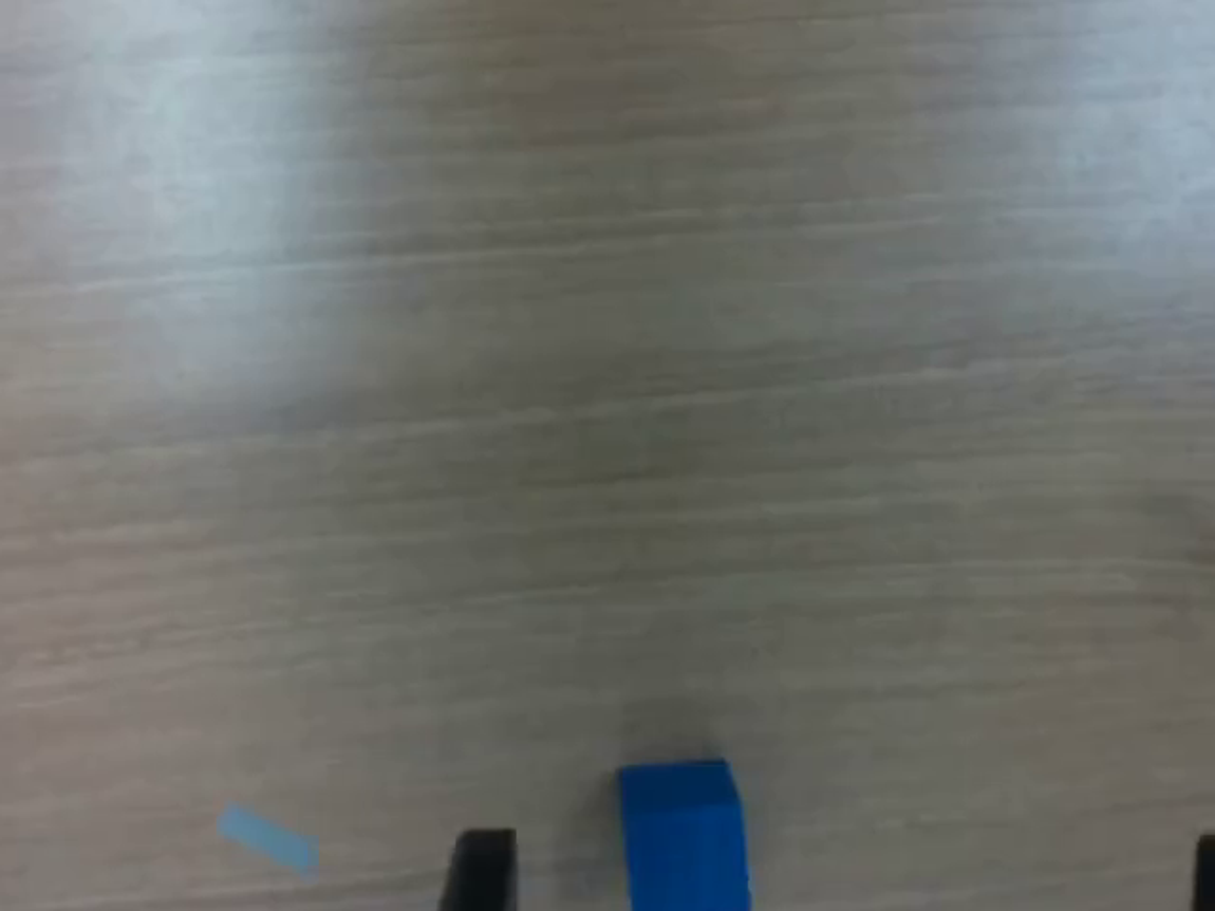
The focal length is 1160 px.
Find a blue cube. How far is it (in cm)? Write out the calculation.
Position in the image: (680, 811)
Endpoints: (625, 842), (743, 834)
Span in the image = sqrt((743 - 625)**2 + (842 - 834)**2) = 118 px
Physical span ~ 2.5 cm
Depth = focal length * physical span / span in the image = 1160 * 2.5 / 118 = 24.6 cm
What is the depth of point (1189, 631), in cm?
27.2
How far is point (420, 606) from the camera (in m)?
0.27
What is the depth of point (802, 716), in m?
0.27
